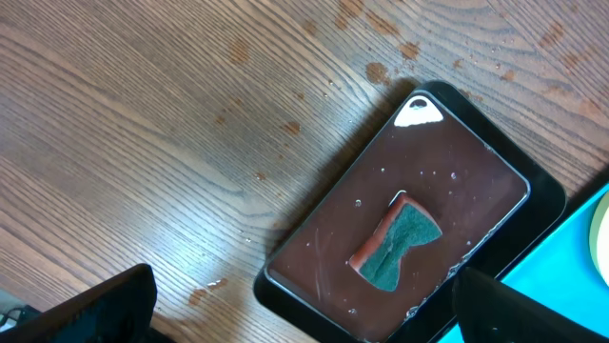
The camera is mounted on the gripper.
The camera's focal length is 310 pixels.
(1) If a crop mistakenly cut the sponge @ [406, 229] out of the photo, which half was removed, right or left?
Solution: Right.
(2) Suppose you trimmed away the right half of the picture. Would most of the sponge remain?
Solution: No.
